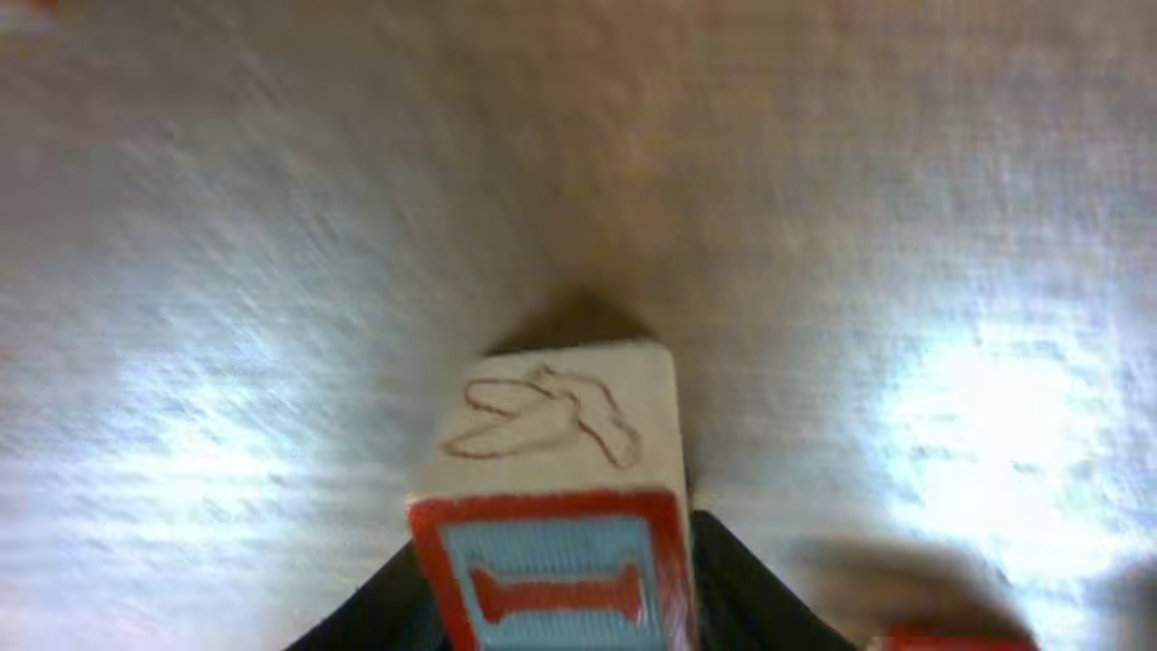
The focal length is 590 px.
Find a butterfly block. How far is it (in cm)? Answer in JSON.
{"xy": [548, 500], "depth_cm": 6.2}
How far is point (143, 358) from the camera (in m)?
0.097
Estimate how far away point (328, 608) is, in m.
0.121
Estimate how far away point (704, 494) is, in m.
0.098
